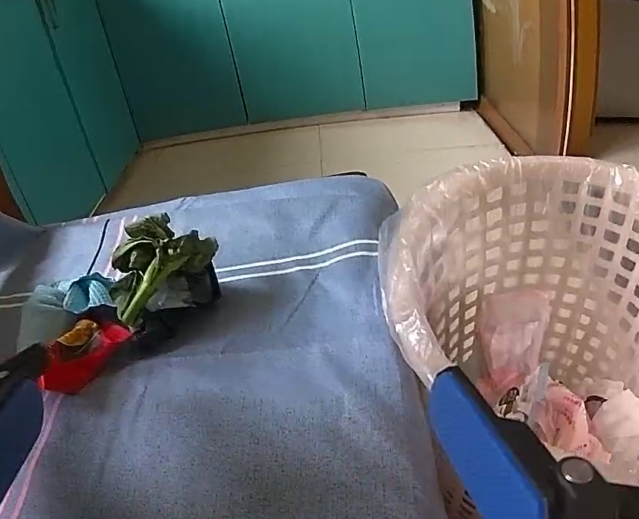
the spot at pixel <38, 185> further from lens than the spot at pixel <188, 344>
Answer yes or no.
Yes.
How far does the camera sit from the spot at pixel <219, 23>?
About 1352 millimetres.
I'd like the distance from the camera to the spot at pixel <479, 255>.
About 373 millimetres.
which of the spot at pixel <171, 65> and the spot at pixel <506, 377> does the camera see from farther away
The spot at pixel <171, 65>.
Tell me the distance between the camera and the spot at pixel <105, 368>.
About 295 millimetres.
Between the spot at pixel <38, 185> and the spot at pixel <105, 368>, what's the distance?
About 904 millimetres.
